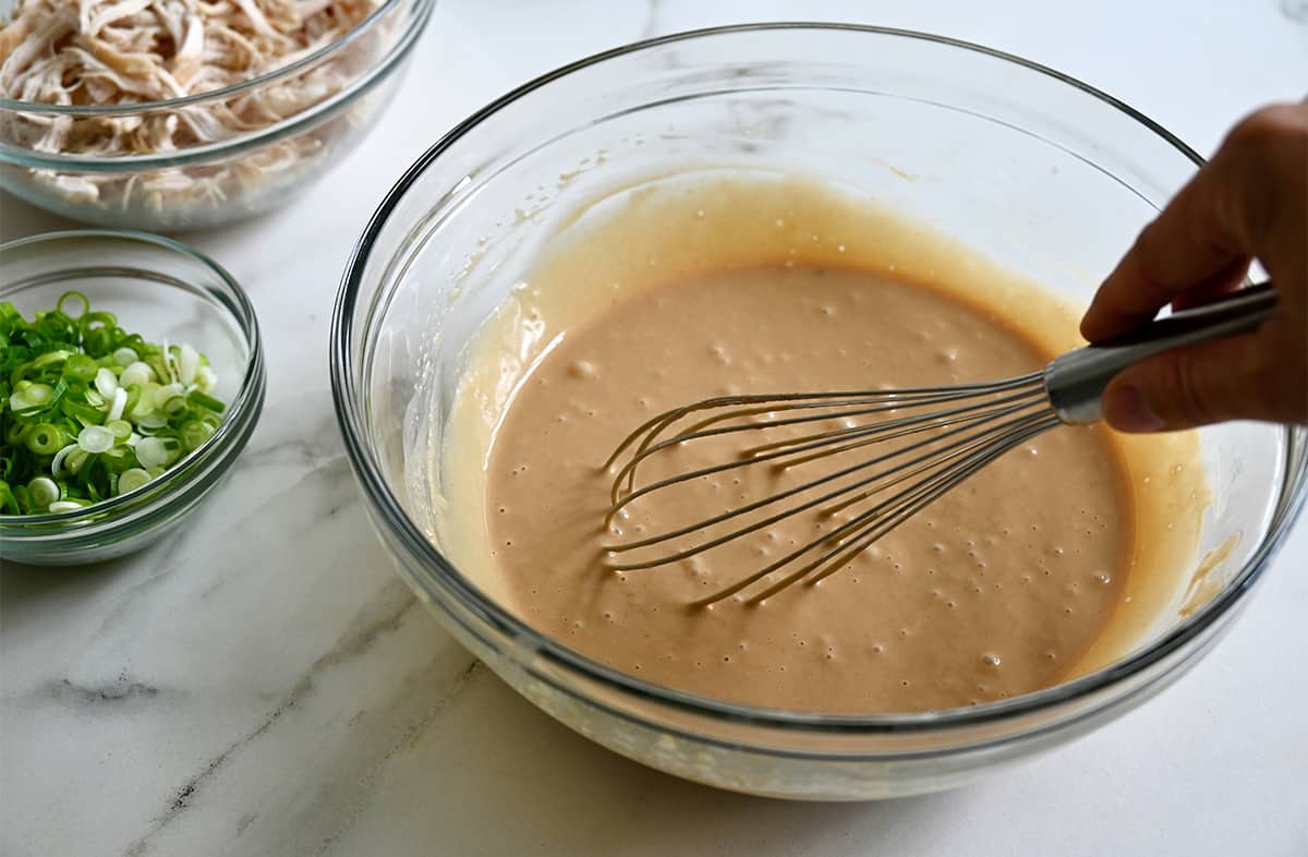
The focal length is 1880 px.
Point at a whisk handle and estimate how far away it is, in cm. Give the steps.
Position in the image: (1150, 340)
Endpoints: (1048, 393), (1273, 290)
Size in the image = sqrt((1273 - 1048)**2 + (393 - 290)**2) = 247 px
Real size ~ 5.7 cm
Distance = focal length * real size / size in the image = 1880 * 5.7 / 247 = 43.4 cm
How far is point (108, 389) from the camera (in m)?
0.562
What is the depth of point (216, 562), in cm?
55.5
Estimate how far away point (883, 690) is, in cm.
51.1
